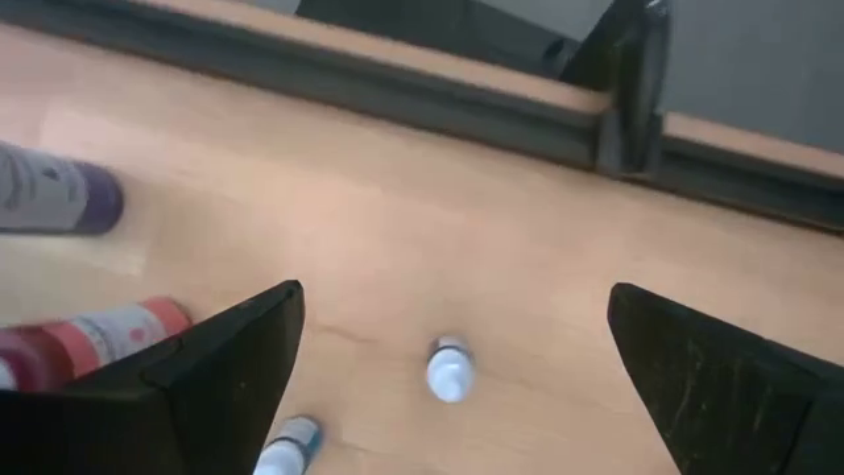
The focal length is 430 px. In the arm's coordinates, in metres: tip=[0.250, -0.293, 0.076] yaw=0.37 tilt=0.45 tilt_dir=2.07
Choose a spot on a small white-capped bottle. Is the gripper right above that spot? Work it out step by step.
Small white-capped bottle: at (449, 367)
Spot straight below the gripper: (456, 294)
Offset right in the picture ≈ -0.003 m
Offset up in the picture ≈ -0.022 m
Picture right, in the arm's axes = (cos(yaw), sin(yaw)) = (cos(0.37), sin(0.37)) = (0.932, 0.362)
Picture up, in the arm's axes = (-sin(yaw), cos(yaw)) = (-0.362, 0.932)
Move = offset right * picture right + offset up * picture up = -0.003 * (0.932, 0.362) + (-0.022) * (-0.362, 0.932) = (0.005, -0.022) m
New position = tip + move = (0.250, -0.293) + (0.005, -0.022) = (0.255, -0.315) m
Length of the move = sqrt(0.005^2 + (-0.022)^2) = 0.023 m
Lined up (within 0.02 m)? 0.023 >= 0.02, so no
